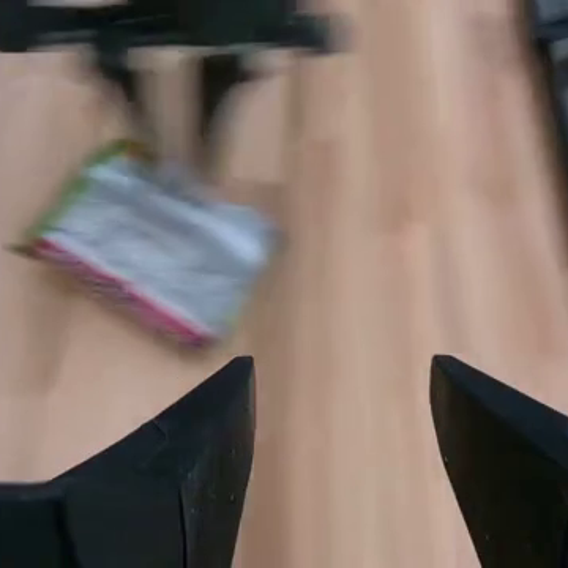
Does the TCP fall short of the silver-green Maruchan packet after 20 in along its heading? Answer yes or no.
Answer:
no
